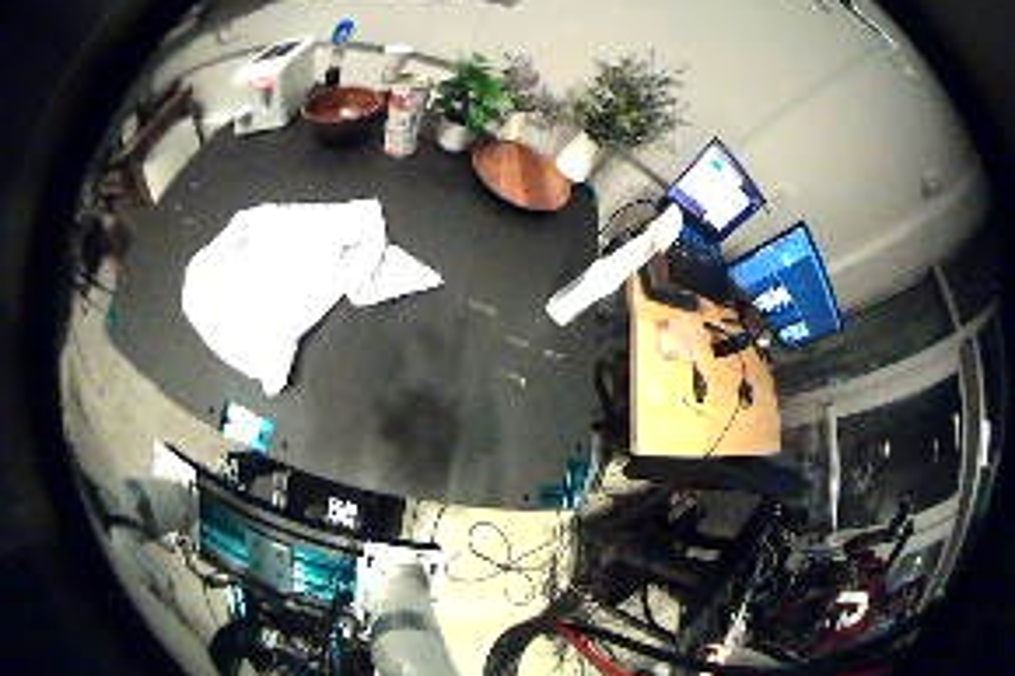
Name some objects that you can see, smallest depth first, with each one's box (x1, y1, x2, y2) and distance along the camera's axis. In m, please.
- brown wooden bowl: [472, 140, 570, 210], 0.583 m
- wooden desk: [626, 277, 780, 459], 0.607 m
- computer monitor: [668, 140, 763, 242], 0.609 m

